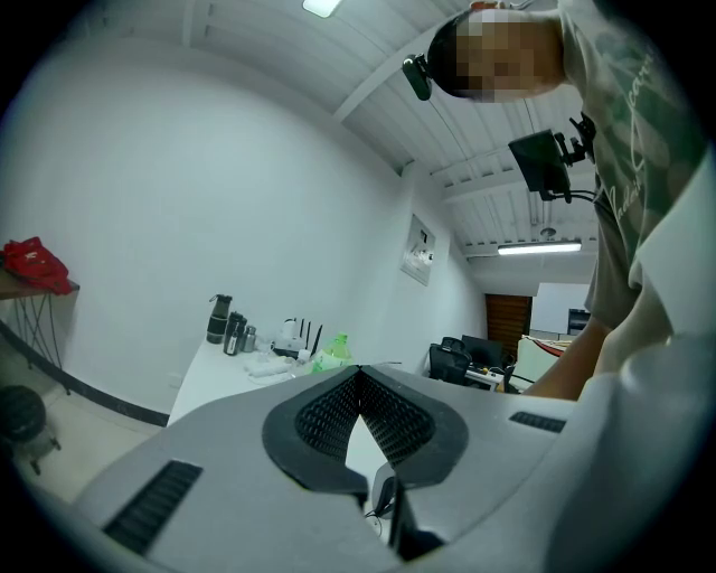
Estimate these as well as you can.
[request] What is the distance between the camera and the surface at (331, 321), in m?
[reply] 1.260
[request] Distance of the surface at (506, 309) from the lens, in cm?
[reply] 407.1
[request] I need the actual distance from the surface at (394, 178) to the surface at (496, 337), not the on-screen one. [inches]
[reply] 212.5
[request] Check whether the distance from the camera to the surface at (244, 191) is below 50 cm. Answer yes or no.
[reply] No.
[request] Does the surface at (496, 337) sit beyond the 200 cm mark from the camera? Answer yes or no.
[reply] Yes.
